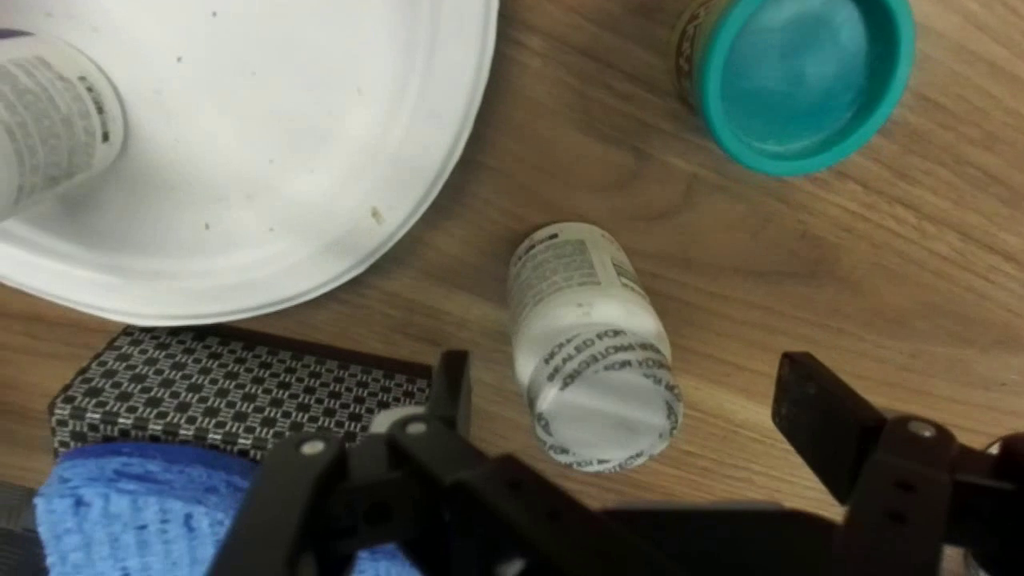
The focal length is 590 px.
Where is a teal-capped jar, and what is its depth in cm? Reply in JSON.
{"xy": [800, 72], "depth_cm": 14.7}
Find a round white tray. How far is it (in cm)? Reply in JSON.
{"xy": [321, 160], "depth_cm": 19.9}
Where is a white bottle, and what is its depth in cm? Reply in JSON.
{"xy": [53, 119], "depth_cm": 15.3}
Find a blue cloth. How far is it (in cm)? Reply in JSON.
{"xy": [153, 503], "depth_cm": 16.1}
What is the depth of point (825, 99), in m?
0.150
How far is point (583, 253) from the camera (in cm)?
18.7
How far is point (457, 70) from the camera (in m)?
0.179
